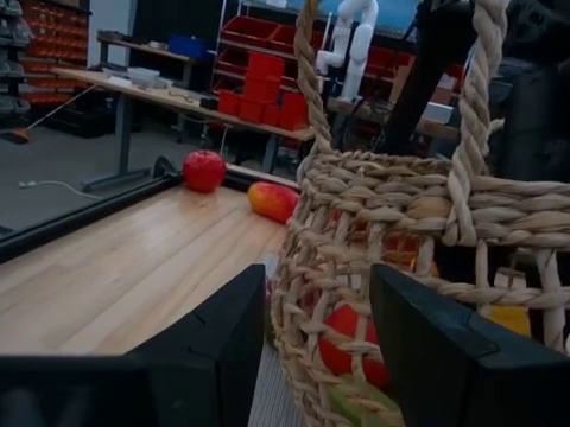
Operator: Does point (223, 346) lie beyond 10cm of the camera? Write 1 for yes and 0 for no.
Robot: 0
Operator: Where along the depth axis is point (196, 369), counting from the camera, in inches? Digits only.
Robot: 1.9
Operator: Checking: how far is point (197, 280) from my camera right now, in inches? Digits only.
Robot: 17.5
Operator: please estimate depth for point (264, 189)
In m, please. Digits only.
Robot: 0.687
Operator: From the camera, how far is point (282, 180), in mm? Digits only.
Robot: 875
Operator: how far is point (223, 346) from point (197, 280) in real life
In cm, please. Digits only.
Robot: 39.8
